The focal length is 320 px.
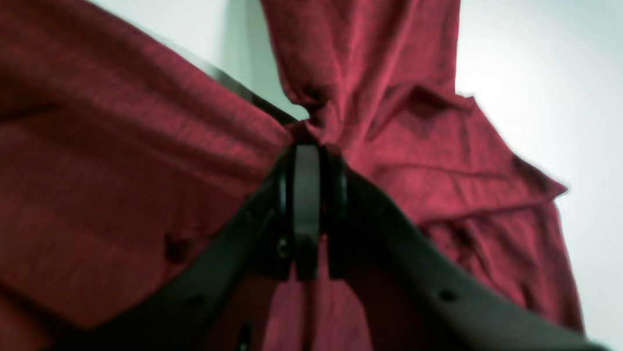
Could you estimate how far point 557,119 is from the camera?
0.679 feet

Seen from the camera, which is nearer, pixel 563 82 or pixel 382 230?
pixel 382 230

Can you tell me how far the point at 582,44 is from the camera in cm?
21.3

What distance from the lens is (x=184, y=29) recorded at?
0.588ft

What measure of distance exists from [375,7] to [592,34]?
16.7cm

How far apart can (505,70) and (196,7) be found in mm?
194

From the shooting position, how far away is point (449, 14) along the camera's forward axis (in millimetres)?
185

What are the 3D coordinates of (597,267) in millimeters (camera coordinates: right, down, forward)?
(191, 61, 206)

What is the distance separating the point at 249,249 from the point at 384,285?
0.100ft

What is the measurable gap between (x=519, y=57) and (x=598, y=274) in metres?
0.153

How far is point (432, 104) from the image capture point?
0.576 ft

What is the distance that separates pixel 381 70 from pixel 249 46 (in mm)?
78

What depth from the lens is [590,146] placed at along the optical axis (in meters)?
0.210

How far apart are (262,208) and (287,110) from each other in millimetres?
114

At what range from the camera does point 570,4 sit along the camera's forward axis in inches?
8.37

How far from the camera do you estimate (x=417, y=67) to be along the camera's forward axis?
0.175m

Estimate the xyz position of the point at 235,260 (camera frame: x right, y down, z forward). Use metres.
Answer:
(-0.016, 0.018, 0.066)

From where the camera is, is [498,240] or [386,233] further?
[498,240]

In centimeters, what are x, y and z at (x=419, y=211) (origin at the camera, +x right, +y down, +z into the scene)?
(5.4, 1.8, 15.8)

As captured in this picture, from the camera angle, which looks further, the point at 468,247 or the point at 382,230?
the point at 468,247

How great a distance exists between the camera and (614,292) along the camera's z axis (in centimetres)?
20.8
